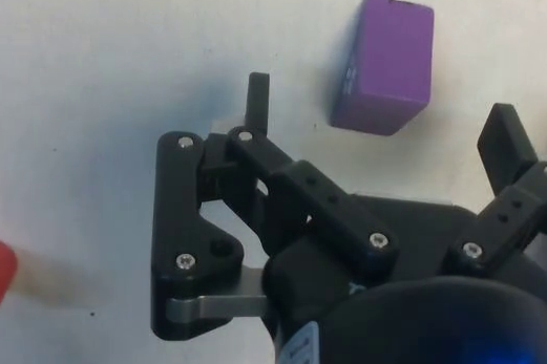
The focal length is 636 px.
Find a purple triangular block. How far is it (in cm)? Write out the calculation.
Pixel: (382, 66)
Opposite edges: (372, 133), (409, 2)
Size in pixels = sqrt((409 - 372)^2 + (133 - 2)^2) = 136 px
Actual size: about 5.7 cm
Distance = focal length * actual size / size in pixels = 636 * 5.7 / 136 = 26.7 cm
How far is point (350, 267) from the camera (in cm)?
13.8
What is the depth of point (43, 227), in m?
0.304
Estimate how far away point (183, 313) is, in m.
0.142
